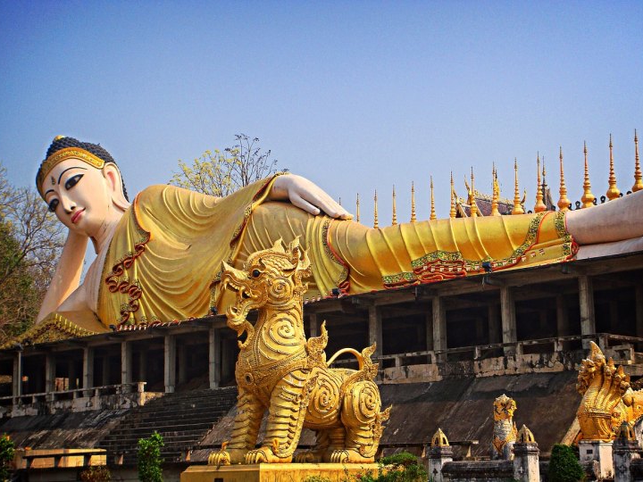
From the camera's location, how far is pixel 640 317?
24431 mm

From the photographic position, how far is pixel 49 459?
930 inches

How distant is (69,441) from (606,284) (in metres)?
13.7

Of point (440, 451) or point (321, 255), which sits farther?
point (321, 255)

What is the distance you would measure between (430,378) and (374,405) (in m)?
8.25

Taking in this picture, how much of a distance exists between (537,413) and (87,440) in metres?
12.2

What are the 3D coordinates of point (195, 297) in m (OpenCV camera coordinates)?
(-3.37, 1.51, 29.39)

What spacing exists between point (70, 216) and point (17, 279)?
18.1ft

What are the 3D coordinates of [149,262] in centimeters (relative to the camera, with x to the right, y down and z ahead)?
(-483, 61, 3097)

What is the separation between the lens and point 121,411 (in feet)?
92.4

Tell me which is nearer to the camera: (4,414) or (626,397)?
(626,397)

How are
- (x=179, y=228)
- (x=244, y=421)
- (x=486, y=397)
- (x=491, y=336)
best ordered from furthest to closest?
1. (x=179, y=228)
2. (x=491, y=336)
3. (x=486, y=397)
4. (x=244, y=421)

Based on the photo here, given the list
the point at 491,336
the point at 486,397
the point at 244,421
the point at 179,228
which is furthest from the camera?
the point at 179,228

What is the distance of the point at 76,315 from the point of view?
3265cm

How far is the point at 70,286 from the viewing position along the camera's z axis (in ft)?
114

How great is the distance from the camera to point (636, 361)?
20.4 m

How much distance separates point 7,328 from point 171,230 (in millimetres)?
9504

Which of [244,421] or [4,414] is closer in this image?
[244,421]

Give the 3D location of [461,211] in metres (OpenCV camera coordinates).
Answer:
(4.08, -0.85, 32.11)

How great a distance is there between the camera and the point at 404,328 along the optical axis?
29.4 metres

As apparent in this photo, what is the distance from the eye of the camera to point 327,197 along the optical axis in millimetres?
27938

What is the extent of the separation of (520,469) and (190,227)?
1834 centimetres

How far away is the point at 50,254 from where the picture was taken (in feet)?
137
